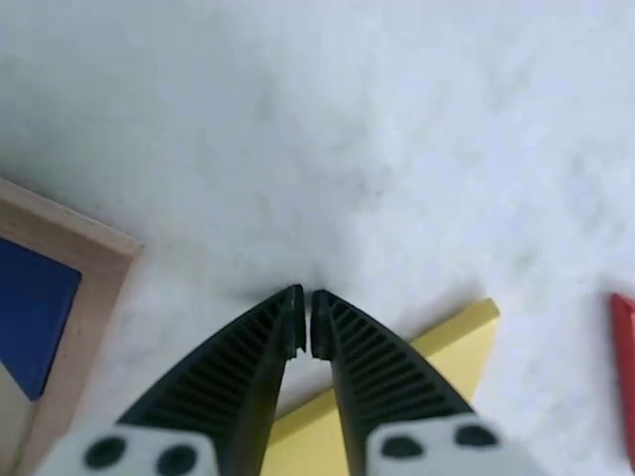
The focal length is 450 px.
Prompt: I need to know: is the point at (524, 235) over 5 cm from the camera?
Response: yep

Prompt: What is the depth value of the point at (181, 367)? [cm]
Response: Roughly 9.2 cm from the viewpoint.

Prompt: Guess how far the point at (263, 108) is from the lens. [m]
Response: The depth is 0.098 m.

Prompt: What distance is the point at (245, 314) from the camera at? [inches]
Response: The depth is 4.2 in.

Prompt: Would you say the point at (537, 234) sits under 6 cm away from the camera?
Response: nope

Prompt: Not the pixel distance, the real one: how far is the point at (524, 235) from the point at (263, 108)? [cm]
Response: Best guess: 6.8 cm.

